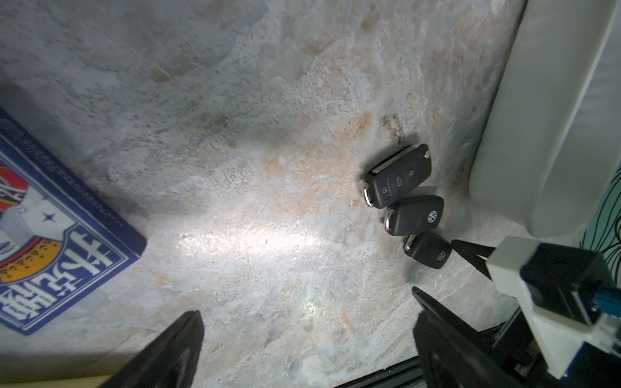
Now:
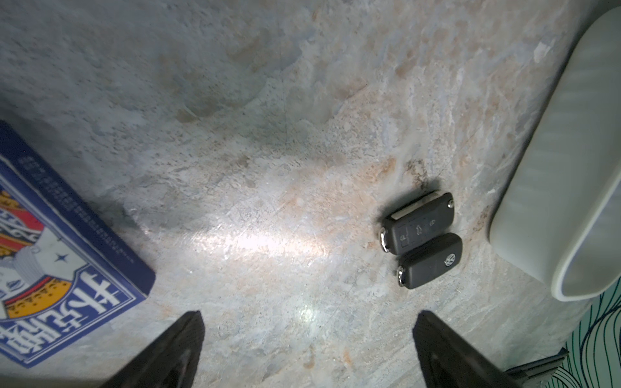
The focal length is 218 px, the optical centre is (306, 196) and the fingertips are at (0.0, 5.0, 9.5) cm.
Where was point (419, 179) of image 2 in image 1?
[395, 135]
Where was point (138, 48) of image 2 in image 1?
[104, 6]
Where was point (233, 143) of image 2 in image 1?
[210, 102]
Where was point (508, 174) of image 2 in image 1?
[480, 127]
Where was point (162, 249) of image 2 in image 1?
[151, 214]
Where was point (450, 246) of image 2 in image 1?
[431, 198]
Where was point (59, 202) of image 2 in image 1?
[41, 162]
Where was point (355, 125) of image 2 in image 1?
[328, 81]
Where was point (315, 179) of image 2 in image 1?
[295, 137]
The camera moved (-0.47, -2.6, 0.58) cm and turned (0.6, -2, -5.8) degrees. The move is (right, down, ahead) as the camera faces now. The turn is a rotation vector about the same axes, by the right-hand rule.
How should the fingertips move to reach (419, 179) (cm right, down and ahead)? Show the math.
In image 1: (395, 135)
Lens distortion: small, but non-square pixels can throw off triangulation
Estimated depth ≈ 17.4 cm
Right of the camera = (x − centre x) × depth ÷ focal length = (419 − 306) × 17.4 ÷ 218 = 9.0 cm
Down from the camera = (y − centre y) × depth ÷ focal length = (179 − 196) × 17.4 ÷ 218 = -1.4 cm
From the fingertips = (right, down, depth) − fingertips = (9.0, -1.4, 17.4) − (0.0, 5.0, 9.5) = (9.0, -6.4, 7.9) cm
Between the fingers? no
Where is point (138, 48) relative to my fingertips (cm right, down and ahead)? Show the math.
In image 1: (104, 6)
Lens distortion: small
With the camera's turn undone = (104, 6) rotated by (-0.6, 2, 5.8) degrees = (139, -3)
Parallax in y = -3 − 48 = -51 px
Pixels from centre = -3 − 196 = -199 px
Depth = (focal length × move down − pixels from centre × move ahead) ÷ parallax = (218 × (-2.6) − (-199) × 0.58) ÷ (-51) = (-566.8 − (-115.42)) ÷ (-51) = -451.38 ÷ (-51) = 8.9 cm
Right of the camera ≈ -6.9 cm
Down from the camera ≈ -5.7 cm
From the fingertips = (right, down, depth) − fingertips = (-6.9, -5.7, 8.9) − (0.0, 5.0, 9.5) = (-6.9, -10.7, -0.6) cm
Between the fingers? no
